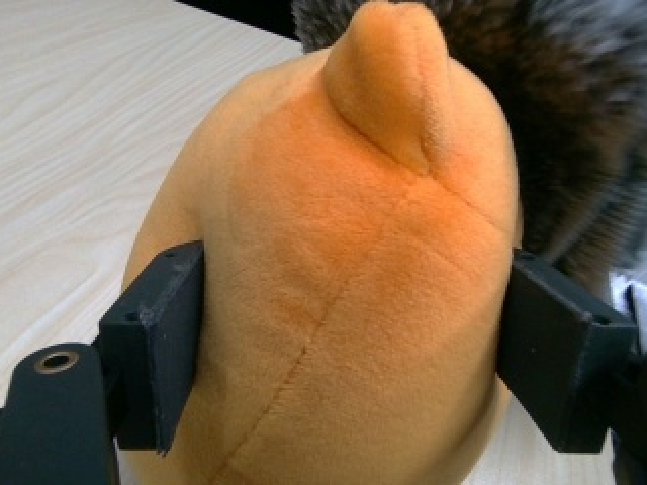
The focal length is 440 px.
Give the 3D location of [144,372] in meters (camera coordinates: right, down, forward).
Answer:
(-0.027, 0.020, 0.066)

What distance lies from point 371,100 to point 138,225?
0.569ft

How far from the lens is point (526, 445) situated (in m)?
0.175

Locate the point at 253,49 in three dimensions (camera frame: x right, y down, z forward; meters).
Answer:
(-0.066, -0.181, 0.407)

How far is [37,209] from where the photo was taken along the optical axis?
0.690ft

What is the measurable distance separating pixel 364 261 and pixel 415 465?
0.122 ft

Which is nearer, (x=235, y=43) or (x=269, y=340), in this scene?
(x=269, y=340)

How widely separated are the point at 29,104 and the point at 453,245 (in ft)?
0.996

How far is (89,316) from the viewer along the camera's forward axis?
174 mm

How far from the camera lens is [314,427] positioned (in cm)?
7.3

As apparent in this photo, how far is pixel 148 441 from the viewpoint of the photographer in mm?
69

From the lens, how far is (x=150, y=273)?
0.078 meters

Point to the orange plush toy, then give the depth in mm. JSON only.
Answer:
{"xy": [350, 273], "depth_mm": 74}

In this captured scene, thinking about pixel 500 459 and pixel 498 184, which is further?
pixel 500 459

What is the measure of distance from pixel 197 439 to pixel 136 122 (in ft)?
0.821

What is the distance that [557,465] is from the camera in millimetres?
171

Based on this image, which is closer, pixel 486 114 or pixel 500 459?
pixel 486 114

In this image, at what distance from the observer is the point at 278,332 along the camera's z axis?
75 mm

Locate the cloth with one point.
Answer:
(583,112)
